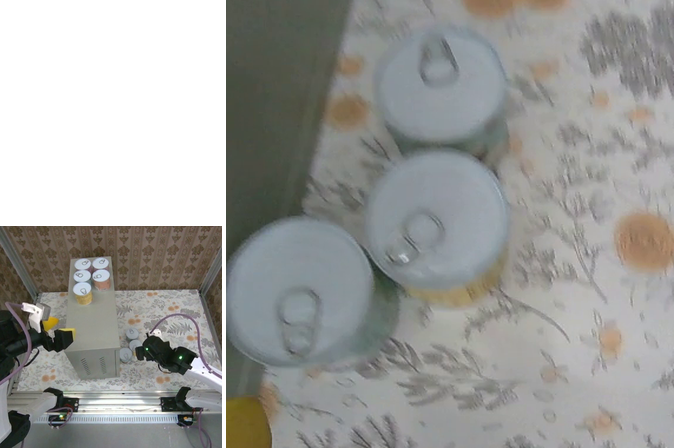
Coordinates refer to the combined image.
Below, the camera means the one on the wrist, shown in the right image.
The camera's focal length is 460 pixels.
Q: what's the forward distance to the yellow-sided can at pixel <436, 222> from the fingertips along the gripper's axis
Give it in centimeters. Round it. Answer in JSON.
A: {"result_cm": 15}
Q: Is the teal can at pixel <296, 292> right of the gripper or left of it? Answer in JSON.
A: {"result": "left"}
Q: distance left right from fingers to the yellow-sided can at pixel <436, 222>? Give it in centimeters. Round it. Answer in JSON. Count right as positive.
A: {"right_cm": -3}
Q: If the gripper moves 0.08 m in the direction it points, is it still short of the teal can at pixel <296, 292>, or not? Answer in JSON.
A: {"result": true}
